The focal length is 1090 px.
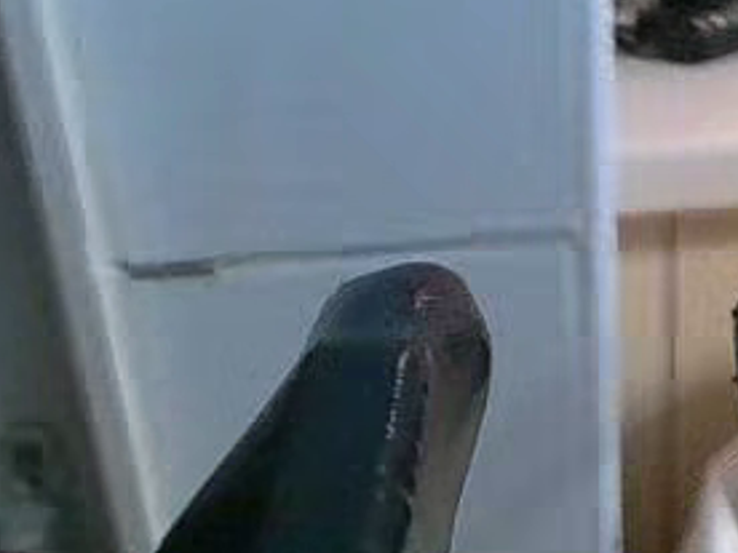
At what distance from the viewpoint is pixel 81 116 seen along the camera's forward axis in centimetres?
29.3

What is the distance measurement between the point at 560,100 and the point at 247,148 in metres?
0.09

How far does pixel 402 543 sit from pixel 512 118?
240 mm

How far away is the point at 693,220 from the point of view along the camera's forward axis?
22.37 inches

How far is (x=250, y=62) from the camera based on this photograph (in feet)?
0.95

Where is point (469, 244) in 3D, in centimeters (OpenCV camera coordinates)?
(2.9, -0.9, 31.3)

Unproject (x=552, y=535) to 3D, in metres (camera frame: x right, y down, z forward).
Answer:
(0.061, 0.087, 0.364)

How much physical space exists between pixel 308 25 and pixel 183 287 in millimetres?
84

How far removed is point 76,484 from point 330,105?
0.17 meters

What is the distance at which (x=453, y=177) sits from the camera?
303mm

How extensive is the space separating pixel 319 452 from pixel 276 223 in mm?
242

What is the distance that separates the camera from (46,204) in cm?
30.4

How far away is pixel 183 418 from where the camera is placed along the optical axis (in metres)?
0.34

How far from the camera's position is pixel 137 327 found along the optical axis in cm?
32.2

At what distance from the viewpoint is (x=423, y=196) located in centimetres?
30.6

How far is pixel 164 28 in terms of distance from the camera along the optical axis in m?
0.28

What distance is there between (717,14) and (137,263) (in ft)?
1.98

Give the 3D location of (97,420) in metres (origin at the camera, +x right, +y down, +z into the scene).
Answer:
(-0.078, 0.042, 0.334)
